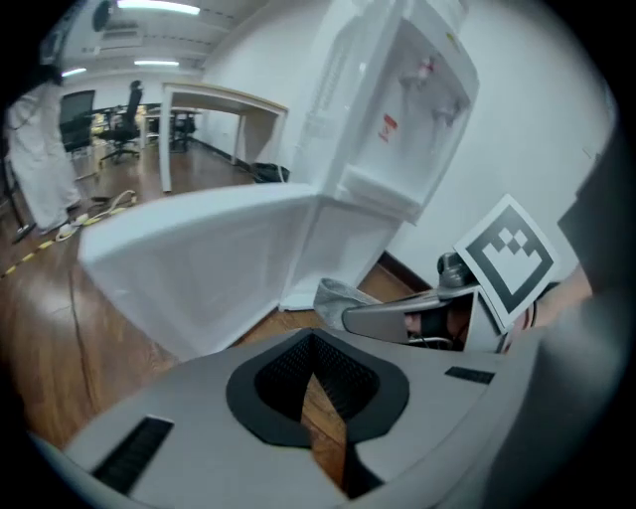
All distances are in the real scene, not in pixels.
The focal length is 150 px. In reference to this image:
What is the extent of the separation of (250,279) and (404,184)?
38.9 centimetres

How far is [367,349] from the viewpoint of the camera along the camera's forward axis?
2.88 inches

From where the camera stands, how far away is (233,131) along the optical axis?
162.4 cm

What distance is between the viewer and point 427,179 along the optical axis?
282 mm

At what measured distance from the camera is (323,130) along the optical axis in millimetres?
203

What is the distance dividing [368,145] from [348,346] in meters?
0.287

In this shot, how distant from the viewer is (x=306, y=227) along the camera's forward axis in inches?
11.21

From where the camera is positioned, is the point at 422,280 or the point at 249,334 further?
the point at 422,280

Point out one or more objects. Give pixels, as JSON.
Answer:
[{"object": "pale desk", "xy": [224, 100]}]

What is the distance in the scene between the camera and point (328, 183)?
228mm

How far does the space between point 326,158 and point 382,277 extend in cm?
78.8

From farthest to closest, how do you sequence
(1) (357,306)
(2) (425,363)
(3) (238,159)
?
(3) (238,159), (1) (357,306), (2) (425,363)

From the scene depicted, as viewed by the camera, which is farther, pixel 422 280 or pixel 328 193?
pixel 422 280

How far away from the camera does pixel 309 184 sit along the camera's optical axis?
248 mm

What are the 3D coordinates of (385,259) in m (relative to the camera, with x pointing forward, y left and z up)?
(0.923, -0.447, -0.041)

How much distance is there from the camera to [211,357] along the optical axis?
2.39 inches

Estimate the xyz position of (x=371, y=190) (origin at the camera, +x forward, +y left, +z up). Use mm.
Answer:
(241, -95, 110)

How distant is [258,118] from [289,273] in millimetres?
1866
